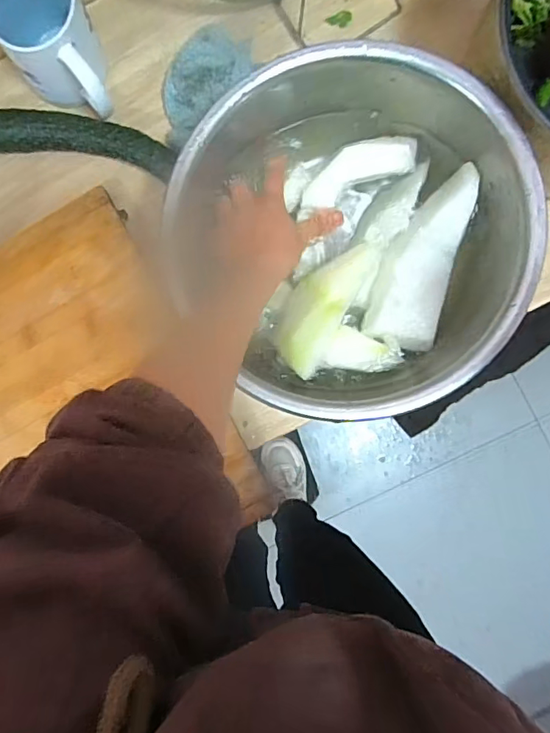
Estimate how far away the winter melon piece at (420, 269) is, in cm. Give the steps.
Endpoints: (466, 163), (405, 352)
Real size ≈ 17.2 cm
Apparent size = √((466 - 405)² + (352 - 163)²) = 199 px
Focal length ≈ 480 px
Depth = focal length × real size / apparent size = 480 × 17.2 / 199 = 41.5 cm
